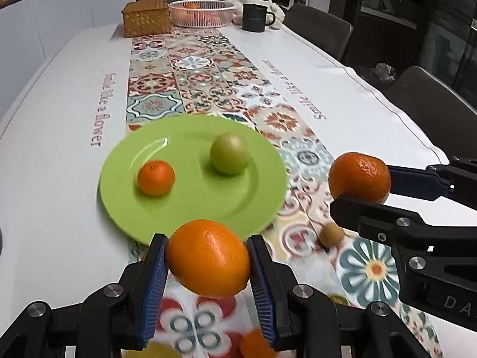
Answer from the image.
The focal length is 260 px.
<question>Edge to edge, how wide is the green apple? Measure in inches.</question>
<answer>Something like 1.9 inches.</answer>
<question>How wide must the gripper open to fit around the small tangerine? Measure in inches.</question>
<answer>Just about 1.6 inches.</answer>
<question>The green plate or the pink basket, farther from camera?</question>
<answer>The pink basket, it's more distant.</answer>
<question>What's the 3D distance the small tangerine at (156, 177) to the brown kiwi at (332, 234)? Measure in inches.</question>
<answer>My estimate is 7.7 inches.</answer>
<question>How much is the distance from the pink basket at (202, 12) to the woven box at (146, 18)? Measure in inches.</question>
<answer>I get 7.5 inches.</answer>
